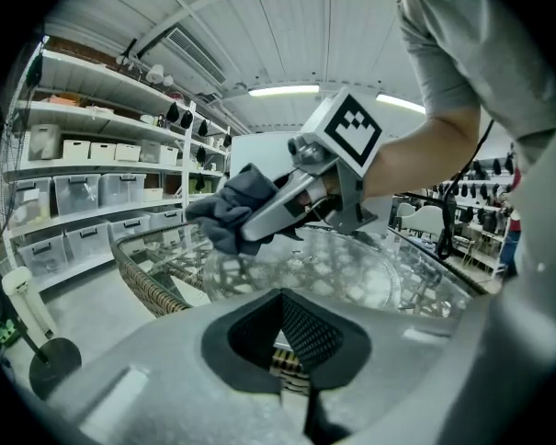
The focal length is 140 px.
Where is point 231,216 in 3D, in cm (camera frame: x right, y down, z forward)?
(-4.8, -0.6, 13.8)

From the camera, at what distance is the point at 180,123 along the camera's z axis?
1379 mm

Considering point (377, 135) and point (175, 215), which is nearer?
point (377, 135)

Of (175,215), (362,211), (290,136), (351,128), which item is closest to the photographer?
(351,128)

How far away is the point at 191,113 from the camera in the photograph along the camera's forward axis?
1408 millimetres

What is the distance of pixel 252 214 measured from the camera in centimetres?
14.7

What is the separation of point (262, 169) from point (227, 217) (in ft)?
0.903

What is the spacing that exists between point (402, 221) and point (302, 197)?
1.583 m

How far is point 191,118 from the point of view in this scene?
1428 millimetres

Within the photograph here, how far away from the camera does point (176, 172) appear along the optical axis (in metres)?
1.713

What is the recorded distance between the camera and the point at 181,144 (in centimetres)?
157.9

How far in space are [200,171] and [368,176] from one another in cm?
231.7

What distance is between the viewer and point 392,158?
0.124 m

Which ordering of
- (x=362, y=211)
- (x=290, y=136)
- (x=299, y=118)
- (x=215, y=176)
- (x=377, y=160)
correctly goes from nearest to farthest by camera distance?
(x=377, y=160) → (x=362, y=211) → (x=290, y=136) → (x=215, y=176) → (x=299, y=118)

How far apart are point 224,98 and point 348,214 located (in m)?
3.593

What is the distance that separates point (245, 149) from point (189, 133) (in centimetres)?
188.4

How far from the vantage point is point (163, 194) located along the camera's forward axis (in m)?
1.732

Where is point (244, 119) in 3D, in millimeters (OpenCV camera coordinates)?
(-1010, -3111, 3570)

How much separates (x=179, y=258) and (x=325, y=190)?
233 mm

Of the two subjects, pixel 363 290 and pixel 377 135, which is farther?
pixel 363 290

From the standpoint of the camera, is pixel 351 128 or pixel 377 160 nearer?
pixel 351 128

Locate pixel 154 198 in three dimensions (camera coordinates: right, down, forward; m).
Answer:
(-1.405, -0.277, 1.282)

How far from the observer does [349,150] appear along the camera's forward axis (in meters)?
0.105
